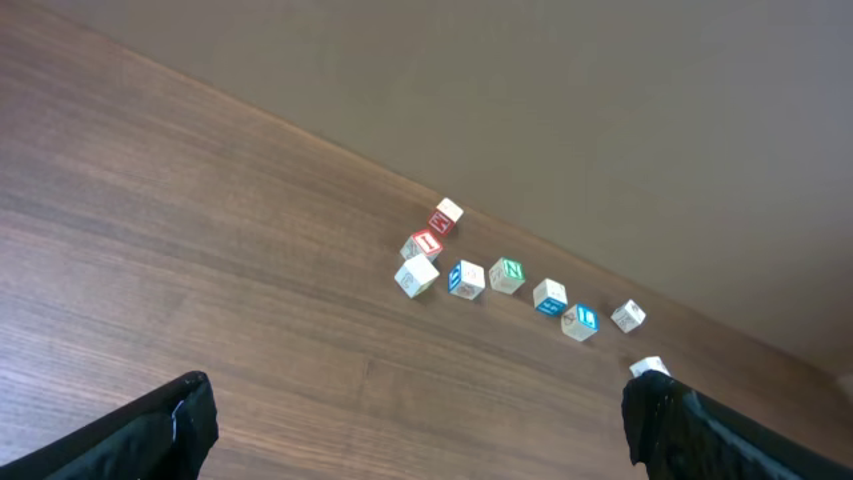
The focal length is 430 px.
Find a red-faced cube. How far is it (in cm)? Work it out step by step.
Position in the image: (421, 244)
Endpoints: (410, 237), (433, 261)
Size in pixels = √((433 - 410)² + (261 - 237)²) = 33 px
Actual size ≈ 3.7 cm
Depth = focal length · actual size / size in pixels = 430 · 3.7 / 33 = 48.2 cm
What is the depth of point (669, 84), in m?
0.479
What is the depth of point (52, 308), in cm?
30.1
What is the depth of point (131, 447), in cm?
6.9
